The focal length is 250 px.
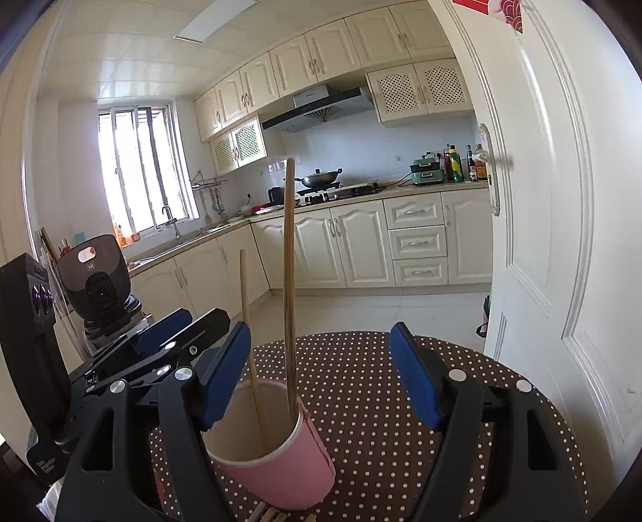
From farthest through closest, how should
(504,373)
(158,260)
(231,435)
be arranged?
(158,260), (504,373), (231,435)

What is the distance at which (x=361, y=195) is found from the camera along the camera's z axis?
5.109 ft

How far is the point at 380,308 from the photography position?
5.027 ft

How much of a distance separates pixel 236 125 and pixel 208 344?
2.181 meters

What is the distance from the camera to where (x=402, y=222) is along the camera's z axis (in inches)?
56.41

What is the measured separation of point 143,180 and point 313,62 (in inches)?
61.82

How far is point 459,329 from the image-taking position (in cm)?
111.7

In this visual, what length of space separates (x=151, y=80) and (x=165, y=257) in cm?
144.8

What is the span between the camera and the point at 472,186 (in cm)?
116.8

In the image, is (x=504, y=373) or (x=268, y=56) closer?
(x=504, y=373)

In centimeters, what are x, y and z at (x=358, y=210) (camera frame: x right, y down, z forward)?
(23.3, -32.1, 151.6)

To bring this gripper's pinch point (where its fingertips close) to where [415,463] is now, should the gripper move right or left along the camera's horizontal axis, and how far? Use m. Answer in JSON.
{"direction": "right", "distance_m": 0.078}

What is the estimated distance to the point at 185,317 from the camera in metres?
0.198

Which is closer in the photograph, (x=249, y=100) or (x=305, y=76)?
(x=305, y=76)

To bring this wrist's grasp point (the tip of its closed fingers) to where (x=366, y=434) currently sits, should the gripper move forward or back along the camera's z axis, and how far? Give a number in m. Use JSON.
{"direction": "forward", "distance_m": 0.060}

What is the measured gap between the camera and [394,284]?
1.613 meters

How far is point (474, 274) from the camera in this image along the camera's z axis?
1.352 metres

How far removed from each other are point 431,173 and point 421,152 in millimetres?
351

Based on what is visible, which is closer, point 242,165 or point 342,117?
point 342,117

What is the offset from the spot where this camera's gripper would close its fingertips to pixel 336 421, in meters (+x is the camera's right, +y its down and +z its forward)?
(0.014, 0.123, 0.083)

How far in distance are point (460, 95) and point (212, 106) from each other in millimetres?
1990

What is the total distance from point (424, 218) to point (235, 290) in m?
1.359

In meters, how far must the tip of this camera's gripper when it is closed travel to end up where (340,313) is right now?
1.489

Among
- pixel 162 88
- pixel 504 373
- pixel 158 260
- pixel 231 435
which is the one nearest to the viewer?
pixel 231 435

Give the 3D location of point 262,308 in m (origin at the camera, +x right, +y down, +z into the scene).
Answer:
(-0.460, 0.362, 1.893)

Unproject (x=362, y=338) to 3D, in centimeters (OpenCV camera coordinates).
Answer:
(5.8, 10.8, 33.7)

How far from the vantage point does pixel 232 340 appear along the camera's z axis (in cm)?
9.7
